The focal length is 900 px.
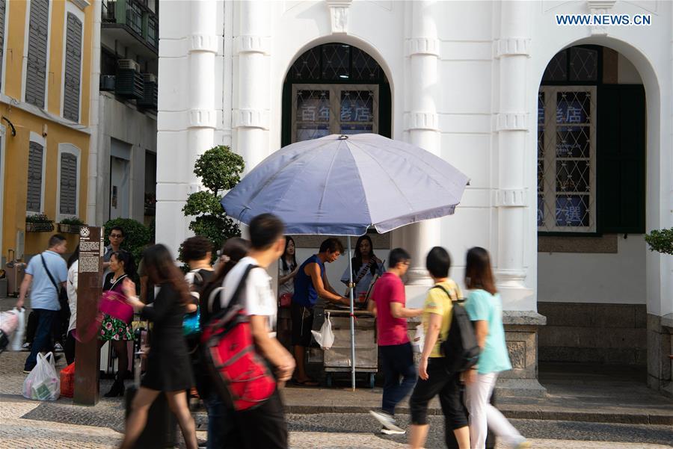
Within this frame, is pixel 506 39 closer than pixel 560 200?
Yes

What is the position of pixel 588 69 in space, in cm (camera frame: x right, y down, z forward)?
(388, -240, 1385)

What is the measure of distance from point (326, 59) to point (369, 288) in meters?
4.14

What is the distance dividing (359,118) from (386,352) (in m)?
5.98

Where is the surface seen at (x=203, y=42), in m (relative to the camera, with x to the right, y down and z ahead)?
(-1.63, -2.23, 10.98)

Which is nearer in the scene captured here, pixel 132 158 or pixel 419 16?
pixel 419 16

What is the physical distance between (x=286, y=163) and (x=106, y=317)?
2.56 metres

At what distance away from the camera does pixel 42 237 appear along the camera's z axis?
21500 millimetres

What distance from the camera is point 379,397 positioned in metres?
9.96

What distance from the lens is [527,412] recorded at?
375 inches

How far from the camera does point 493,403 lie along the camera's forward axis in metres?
7.09

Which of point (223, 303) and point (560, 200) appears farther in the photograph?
point (560, 200)

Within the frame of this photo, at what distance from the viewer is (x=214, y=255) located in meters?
9.73

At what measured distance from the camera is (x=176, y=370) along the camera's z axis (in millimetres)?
6148

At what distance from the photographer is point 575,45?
11812 millimetres

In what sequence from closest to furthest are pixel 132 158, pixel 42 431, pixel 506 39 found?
pixel 42 431, pixel 506 39, pixel 132 158

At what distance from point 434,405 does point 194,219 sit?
145 inches

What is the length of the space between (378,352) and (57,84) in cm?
1469

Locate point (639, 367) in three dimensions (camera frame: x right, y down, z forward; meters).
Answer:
(4.44, 2.10, 13.14)

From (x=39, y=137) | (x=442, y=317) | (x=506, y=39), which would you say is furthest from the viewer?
(x=39, y=137)

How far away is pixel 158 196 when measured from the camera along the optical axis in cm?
1113

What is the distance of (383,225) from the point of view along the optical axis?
8.98m

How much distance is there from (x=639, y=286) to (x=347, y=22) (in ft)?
20.1
